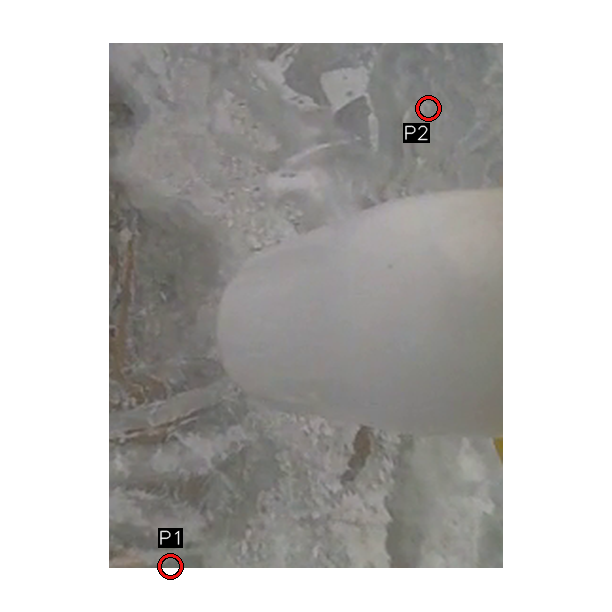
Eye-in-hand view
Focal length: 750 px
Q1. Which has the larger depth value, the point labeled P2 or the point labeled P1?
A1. the point labeled P2

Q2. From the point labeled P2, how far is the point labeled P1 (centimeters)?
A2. approximately 20.2 centimetres

